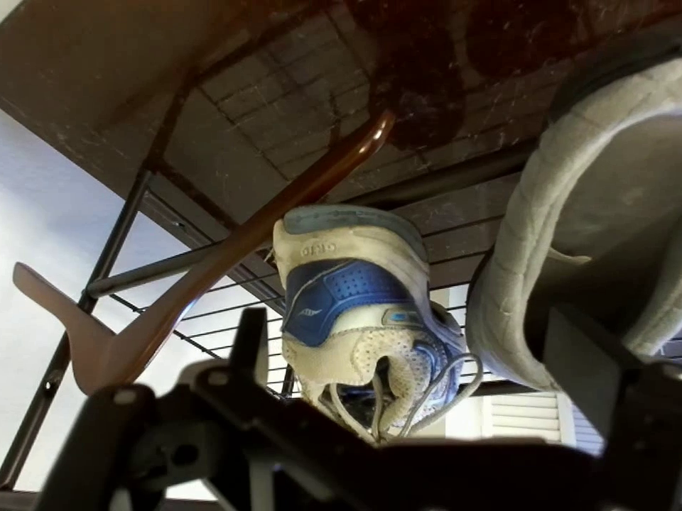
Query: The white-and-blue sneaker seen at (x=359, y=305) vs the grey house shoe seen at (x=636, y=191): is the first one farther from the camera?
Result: Yep.
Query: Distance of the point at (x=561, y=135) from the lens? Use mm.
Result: 204 mm.
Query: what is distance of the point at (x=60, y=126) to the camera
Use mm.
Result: 496 mm.
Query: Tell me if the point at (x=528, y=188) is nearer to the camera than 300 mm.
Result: Yep.
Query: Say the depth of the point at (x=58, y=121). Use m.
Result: 0.491 m.
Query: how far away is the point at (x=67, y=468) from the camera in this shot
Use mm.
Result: 85 mm.
